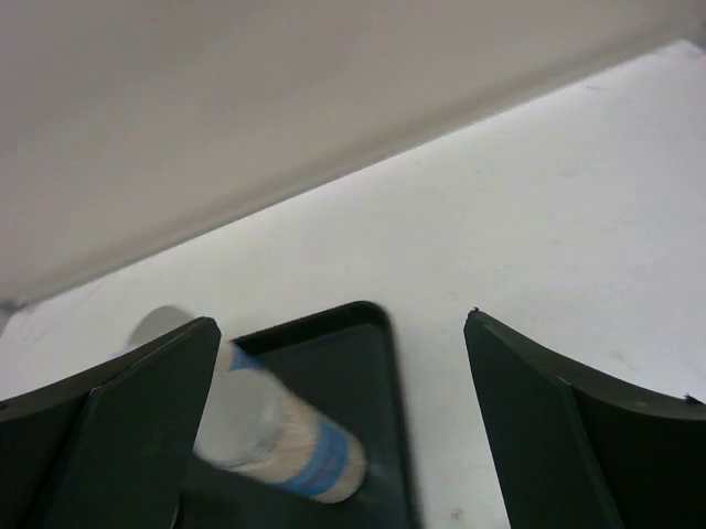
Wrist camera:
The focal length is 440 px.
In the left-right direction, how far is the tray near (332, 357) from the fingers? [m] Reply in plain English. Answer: From here, 0.017 m to the left.
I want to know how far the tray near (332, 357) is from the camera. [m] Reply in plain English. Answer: 0.437 m, roughly.
